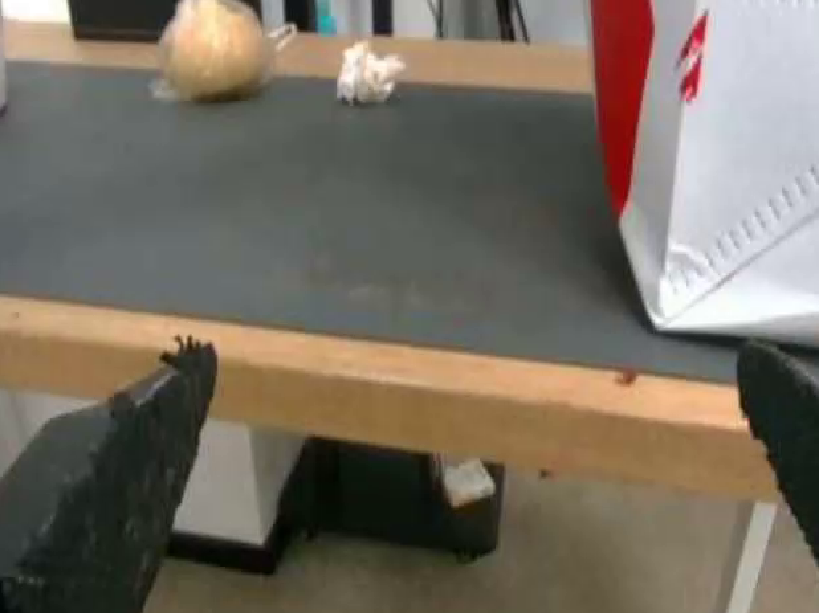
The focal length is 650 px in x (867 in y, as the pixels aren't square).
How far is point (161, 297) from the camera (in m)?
0.283
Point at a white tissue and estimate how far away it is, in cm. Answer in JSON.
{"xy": [367, 76], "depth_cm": 53.5}
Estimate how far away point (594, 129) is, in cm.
48.5
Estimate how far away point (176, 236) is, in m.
0.332
